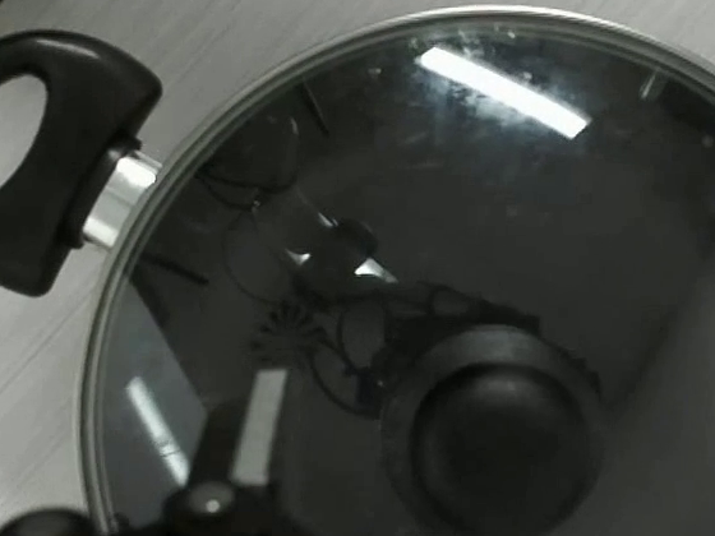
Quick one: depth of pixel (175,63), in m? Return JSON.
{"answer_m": 0.397}

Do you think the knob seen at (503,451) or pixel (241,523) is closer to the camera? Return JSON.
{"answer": "pixel (241,523)"}

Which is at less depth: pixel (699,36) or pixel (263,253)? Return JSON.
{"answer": "pixel (263,253)"}

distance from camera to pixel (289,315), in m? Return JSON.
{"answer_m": 0.295}

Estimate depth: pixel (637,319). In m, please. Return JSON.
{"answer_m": 0.287}

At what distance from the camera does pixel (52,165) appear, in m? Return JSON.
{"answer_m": 0.294}

